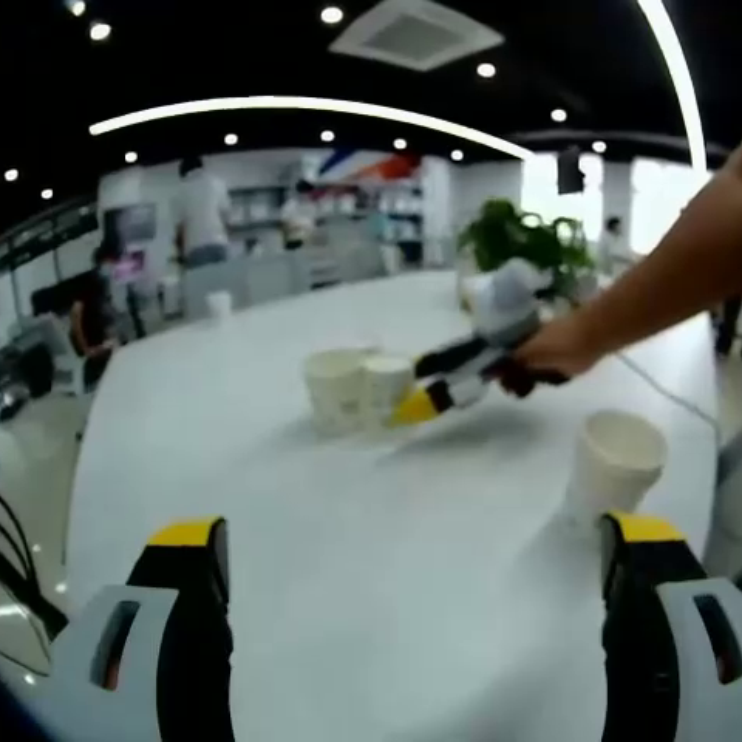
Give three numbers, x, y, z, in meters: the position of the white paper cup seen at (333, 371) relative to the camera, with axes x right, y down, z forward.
(-0.077, -0.008, 0.353)
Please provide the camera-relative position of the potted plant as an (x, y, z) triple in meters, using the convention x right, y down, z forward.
(0.257, -0.375, 0.756)
